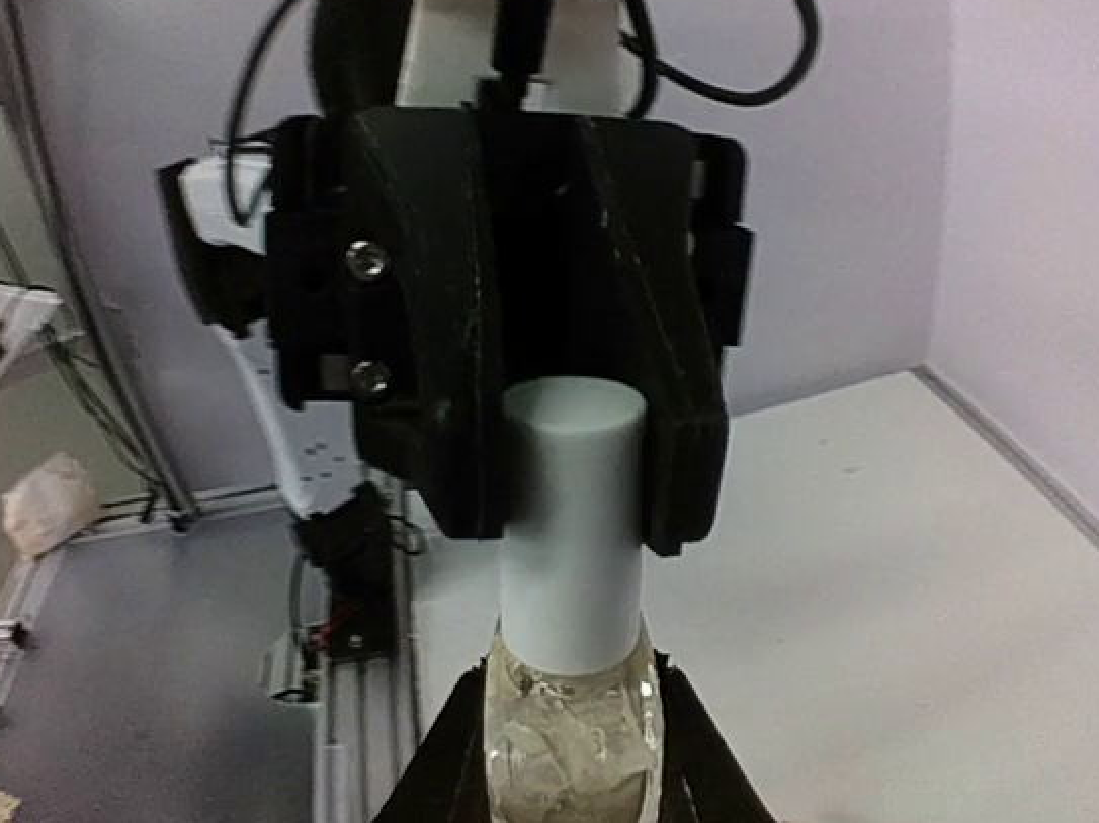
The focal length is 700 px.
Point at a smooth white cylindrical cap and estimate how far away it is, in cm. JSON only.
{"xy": [571, 549], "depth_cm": 7.0}
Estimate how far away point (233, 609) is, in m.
0.696
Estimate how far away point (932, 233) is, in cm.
81.0
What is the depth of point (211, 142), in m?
0.641
